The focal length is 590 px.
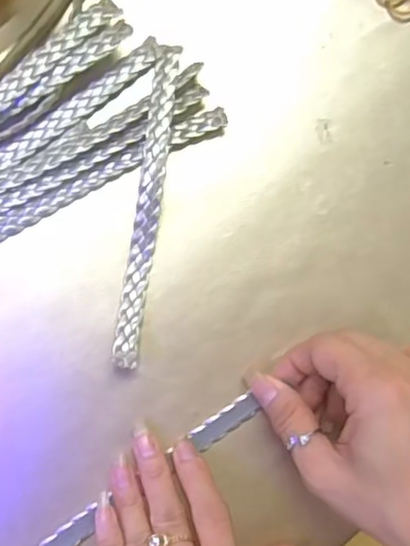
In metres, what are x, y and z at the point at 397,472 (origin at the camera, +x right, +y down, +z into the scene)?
(0.081, 0.085, 0.253)

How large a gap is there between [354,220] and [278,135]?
6.1cm

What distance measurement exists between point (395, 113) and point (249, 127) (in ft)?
0.263

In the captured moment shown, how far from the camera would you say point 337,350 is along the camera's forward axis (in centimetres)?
28.5

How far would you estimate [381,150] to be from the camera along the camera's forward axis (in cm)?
34.2

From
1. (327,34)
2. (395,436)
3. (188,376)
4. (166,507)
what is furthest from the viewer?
(327,34)

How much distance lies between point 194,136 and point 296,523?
0.699ft

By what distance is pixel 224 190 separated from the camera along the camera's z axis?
325mm

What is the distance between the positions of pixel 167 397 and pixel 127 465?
0.042 metres

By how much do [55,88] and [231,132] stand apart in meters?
0.094

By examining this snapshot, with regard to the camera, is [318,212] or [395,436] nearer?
[395,436]

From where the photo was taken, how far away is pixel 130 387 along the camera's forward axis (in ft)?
1.002

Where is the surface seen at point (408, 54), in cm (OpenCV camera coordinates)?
(10.7, -11.5, 34.8)

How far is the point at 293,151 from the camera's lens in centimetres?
33.3

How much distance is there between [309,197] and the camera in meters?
0.333

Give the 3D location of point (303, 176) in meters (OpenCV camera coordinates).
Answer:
(0.051, -0.050, 0.333)

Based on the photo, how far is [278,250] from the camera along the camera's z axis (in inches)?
12.82

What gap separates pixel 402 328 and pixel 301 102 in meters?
0.133

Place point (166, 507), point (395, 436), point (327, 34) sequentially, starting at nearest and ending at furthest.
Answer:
1. point (395, 436)
2. point (166, 507)
3. point (327, 34)

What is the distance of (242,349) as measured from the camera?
0.316m

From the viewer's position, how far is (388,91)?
344 mm

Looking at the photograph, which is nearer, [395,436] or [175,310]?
[395,436]

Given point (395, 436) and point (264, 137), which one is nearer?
point (395, 436)
